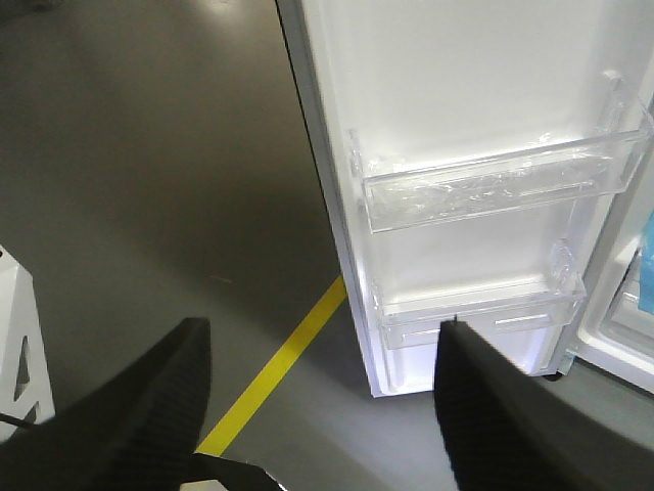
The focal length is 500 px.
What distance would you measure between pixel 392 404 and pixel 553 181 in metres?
0.751

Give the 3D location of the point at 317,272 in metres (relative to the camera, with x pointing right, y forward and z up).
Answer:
(-0.022, 1.401, -0.118)

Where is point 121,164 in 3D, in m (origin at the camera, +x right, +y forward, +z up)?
(-0.775, 1.935, 0.251)

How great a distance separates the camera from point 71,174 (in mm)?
1962

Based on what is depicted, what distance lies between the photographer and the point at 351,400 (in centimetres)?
115.4

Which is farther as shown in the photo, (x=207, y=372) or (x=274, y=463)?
(x=274, y=463)

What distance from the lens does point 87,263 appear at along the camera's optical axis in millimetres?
1611

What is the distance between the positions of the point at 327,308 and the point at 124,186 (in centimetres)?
96.8

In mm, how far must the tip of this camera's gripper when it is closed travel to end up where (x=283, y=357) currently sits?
1173

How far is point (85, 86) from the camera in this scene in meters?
2.426

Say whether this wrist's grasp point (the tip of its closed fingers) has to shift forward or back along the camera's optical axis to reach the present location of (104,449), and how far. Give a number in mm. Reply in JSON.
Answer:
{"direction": "back", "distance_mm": 53}

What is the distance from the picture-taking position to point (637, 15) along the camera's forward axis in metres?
0.456

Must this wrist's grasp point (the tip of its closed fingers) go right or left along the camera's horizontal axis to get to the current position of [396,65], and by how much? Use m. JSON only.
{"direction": "right", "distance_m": 0.068}

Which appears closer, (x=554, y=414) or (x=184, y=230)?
(x=554, y=414)

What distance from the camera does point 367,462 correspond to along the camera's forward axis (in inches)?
41.78

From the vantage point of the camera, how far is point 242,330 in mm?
1328

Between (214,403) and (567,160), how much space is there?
986mm

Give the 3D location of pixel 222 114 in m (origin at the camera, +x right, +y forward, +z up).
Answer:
(-0.408, 2.010, 0.460)

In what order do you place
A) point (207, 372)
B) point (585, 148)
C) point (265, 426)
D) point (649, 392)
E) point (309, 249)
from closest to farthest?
point (207, 372) → point (585, 148) → point (649, 392) → point (265, 426) → point (309, 249)

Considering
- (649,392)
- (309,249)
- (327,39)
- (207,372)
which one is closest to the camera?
(207,372)

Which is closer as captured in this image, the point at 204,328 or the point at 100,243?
the point at 204,328

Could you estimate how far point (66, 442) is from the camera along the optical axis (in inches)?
2.80

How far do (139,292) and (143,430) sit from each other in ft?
4.932

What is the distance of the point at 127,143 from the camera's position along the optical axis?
2.022m

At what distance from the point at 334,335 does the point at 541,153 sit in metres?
0.837

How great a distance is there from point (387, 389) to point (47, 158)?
175.3 cm

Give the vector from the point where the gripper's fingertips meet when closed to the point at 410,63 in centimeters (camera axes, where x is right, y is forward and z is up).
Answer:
(8.1, 36.3, 18.8)
